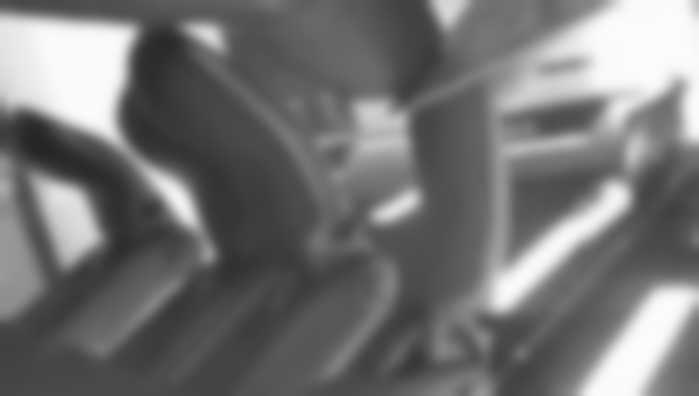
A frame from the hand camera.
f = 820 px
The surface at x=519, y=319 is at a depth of 3.5 meters.
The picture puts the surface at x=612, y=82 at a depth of 5.0 meters.
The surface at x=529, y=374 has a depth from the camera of 3.3 meters.
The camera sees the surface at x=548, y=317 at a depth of 3.4 meters.
